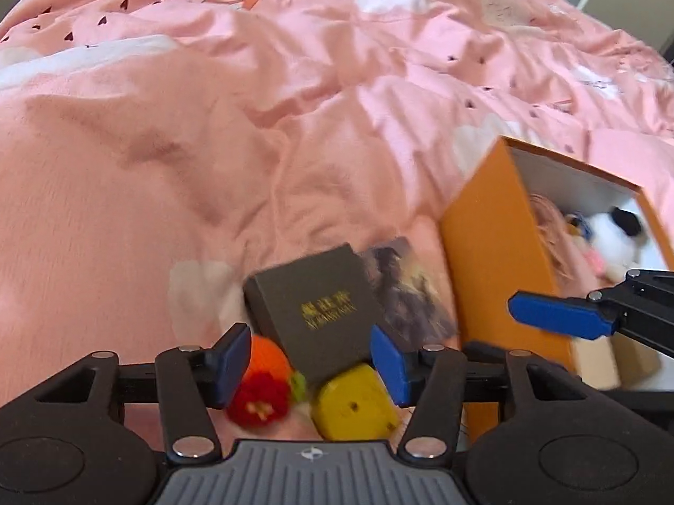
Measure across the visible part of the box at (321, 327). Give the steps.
Actual size ≈ 7.4 cm
Endpoints: (296, 261), (339, 372)
Apparent size = √((339 − 296)² + (372 − 261)²) = 119 px
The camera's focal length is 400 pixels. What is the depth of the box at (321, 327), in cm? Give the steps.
Depth = focal length × actual size / apparent size = 400 × 7.4 / 119 = 24.9 cm
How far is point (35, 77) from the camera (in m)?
0.191
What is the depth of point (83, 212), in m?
0.154
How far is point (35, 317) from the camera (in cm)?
11.6
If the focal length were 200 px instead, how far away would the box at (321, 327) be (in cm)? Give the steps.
Depth = focal length × actual size / apparent size = 200 × 7.4 / 119 = 12.4 cm
